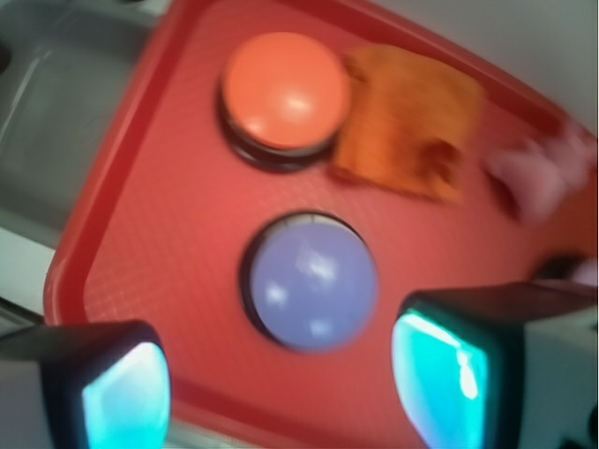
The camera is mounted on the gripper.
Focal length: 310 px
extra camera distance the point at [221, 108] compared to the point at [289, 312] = 29 millimetres
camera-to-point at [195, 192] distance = 199 millimetres
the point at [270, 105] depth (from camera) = 179 millimetres
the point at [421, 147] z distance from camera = 190 millimetres
